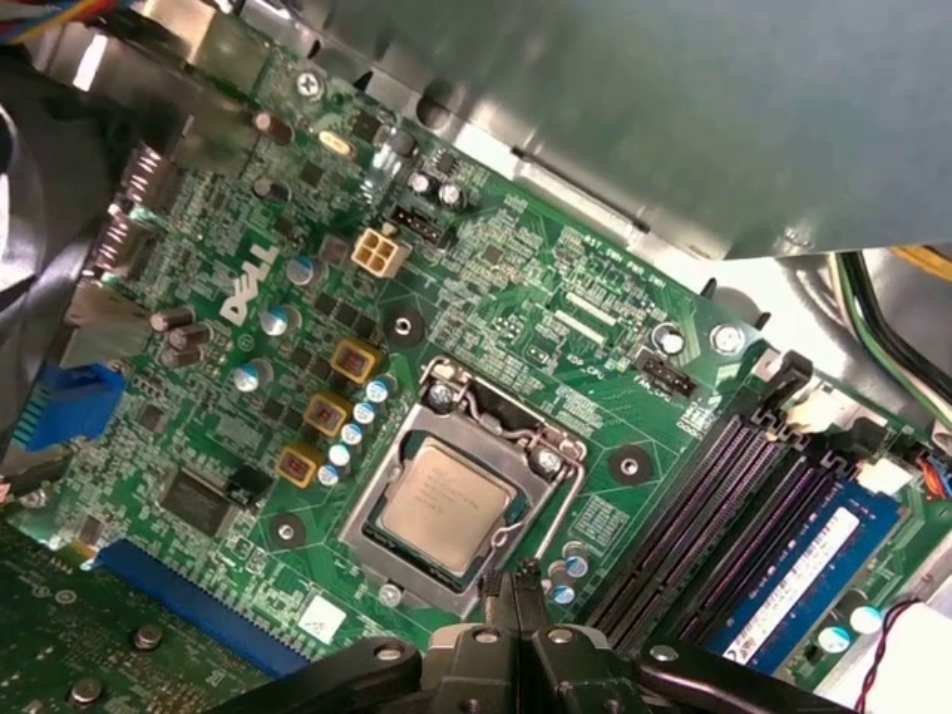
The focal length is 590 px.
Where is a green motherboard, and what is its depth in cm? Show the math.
Position in the image: (567, 330)
Opposite edges: (132, 276), (617, 563)
Size in pixels = √((617 - 132)² + (563 - 276)²) = 564 px
Real size ≈ 16.8 cm
Depth = focal length · real size / size in pixels = 590 · 16.8 / 564 = 17.6 cm
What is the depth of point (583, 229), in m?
0.160
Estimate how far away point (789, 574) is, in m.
0.147
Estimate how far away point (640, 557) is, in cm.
16.3
